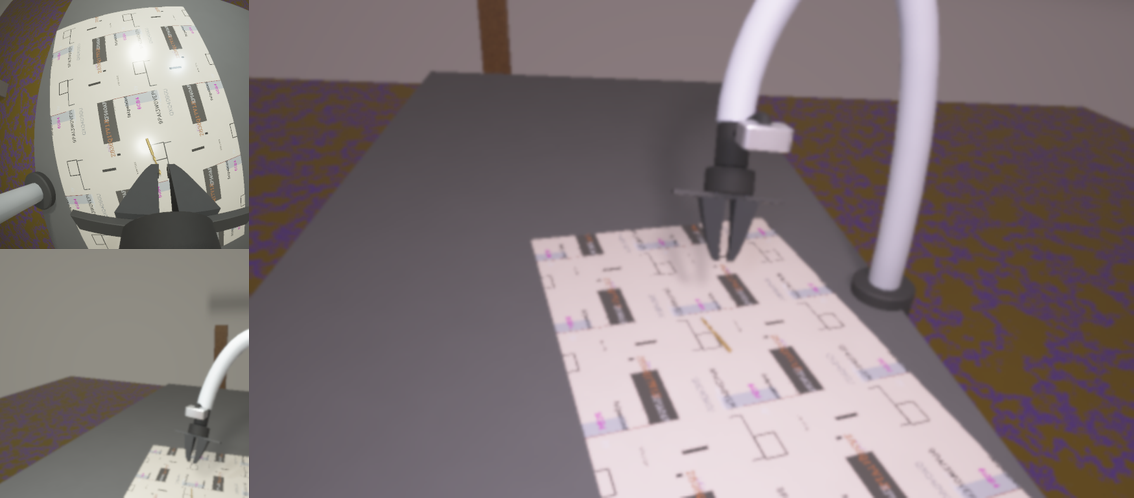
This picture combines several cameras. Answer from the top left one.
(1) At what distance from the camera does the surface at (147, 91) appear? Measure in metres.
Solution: About 0.267 meters.
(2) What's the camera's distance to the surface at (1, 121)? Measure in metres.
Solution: About 1.478 meters.
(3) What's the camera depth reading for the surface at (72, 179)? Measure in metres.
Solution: About 0.266 meters.
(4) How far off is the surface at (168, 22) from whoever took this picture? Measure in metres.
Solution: About 0.287 meters.
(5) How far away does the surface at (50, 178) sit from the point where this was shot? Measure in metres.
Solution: About 0.274 meters.
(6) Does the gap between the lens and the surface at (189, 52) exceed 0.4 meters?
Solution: No.
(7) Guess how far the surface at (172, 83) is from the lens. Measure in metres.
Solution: About 0.263 meters.
